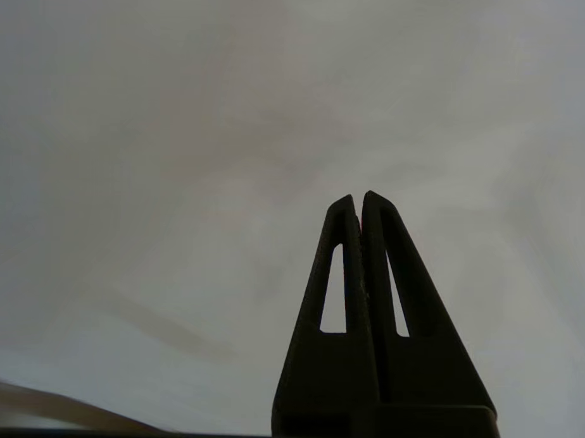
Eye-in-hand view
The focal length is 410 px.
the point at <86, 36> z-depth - 16.5 cm
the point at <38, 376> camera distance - 17.9 cm
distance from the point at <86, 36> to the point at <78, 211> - 6.7 cm
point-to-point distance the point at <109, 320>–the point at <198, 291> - 3.8 cm
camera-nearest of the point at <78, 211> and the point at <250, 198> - The point at <78, 211>
